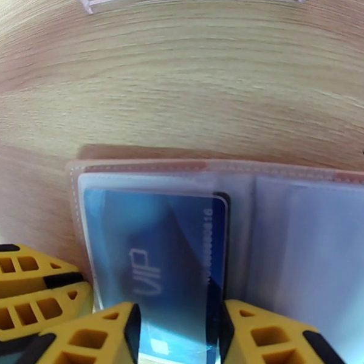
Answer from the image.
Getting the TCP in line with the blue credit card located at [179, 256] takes 0 cm left and 2 cm up.
